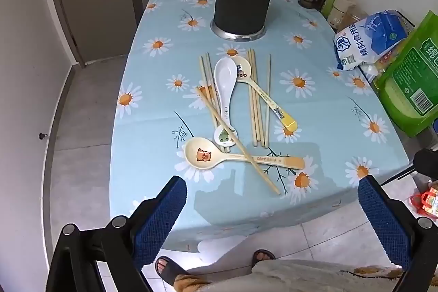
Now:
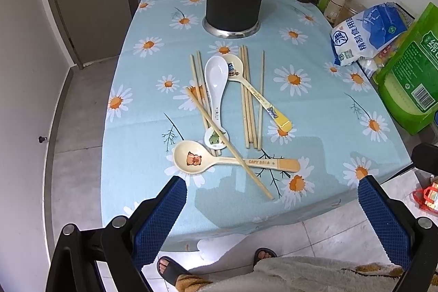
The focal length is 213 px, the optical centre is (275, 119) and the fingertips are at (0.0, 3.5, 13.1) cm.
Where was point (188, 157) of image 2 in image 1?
[198, 154]
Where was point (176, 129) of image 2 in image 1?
[186, 127]
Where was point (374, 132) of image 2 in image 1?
[374, 134]
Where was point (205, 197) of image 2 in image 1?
[205, 198]
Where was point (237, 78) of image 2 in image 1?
[246, 80]
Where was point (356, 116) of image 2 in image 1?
[358, 119]
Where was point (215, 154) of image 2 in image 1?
[225, 150]
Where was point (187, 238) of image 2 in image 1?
[189, 238]
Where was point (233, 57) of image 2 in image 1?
[241, 59]
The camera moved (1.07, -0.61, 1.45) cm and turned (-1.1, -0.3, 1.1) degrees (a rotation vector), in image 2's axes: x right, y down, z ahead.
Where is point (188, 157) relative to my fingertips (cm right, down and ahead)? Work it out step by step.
In image 1: (198, 154)
Lens distortion: too large to triangulate
Depth by eye ≈ 24.0 cm
Right of the camera ≈ -10.5 cm
Down from the camera ≈ 4.7 cm
From the fingertips = (right, down, depth) − fingertips = (-10.5, 4.7, 24.0) − (0.0, 3.5, 13.1) = (-10.5, 1.2, 10.9) cm
Between the fingers? no
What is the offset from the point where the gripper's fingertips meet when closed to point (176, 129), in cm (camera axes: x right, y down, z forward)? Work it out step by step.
In image 1: (186, 127)
Lens distortion: too large to triangulate
Depth by eye ≈ 25.9 cm
Right of the camera ≈ -12.9 cm
Down from the camera ≈ 1.3 cm
From the fingertips = (right, down, depth) − fingertips = (-12.9, 1.3, 25.9) − (0.0, 3.5, 13.1) = (-12.9, -2.2, 12.8) cm
Between the fingers? no
